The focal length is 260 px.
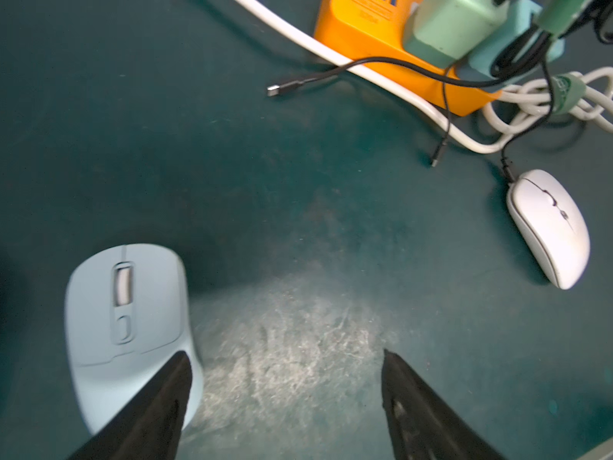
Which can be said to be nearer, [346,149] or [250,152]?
[250,152]

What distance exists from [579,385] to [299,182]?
0.335 metres

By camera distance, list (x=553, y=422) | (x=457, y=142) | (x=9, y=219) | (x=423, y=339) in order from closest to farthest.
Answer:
(x=9, y=219) < (x=423, y=339) < (x=457, y=142) < (x=553, y=422)

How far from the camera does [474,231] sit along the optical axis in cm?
24.5

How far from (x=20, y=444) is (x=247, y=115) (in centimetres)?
22.1

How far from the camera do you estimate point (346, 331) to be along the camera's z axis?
197 mm

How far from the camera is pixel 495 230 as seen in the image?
25.3 cm

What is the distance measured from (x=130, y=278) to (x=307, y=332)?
0.388 ft

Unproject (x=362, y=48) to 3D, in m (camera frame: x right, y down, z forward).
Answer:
(0.041, -0.127, 0.193)

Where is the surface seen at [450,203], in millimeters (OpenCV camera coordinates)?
(125, -22, 237)

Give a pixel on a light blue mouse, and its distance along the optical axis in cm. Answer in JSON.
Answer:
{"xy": [128, 317], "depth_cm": 12.3}

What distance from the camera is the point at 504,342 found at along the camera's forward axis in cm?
24.9

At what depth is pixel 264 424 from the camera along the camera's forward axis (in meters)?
0.173

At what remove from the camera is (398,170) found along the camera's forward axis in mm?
220

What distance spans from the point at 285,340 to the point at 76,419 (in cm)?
12.7

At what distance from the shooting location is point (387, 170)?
0.710 feet

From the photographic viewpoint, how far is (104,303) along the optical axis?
0.122 m

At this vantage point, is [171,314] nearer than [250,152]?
Yes
